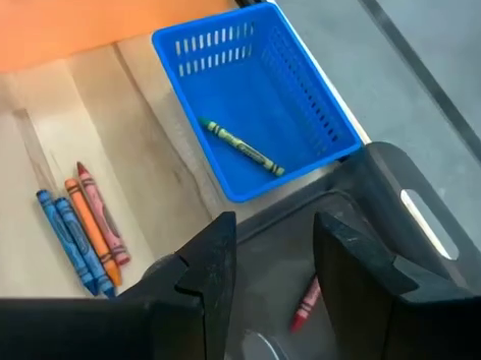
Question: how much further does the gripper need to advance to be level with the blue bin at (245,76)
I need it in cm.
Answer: 23.9 cm

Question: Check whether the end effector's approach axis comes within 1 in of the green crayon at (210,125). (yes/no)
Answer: No

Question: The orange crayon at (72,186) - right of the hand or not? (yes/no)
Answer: No

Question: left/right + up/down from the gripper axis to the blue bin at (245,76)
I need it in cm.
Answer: Left by 1.7 cm / up by 3.2 cm

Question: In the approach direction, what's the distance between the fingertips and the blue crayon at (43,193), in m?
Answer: 0.135 m

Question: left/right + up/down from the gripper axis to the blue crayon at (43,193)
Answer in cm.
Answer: Left by 17.0 cm / down by 4.7 cm

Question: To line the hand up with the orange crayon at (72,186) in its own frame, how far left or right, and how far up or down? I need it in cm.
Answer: Left by 15.0 cm / down by 4.4 cm

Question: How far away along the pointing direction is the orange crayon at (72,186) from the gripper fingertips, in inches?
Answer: 5.6 in

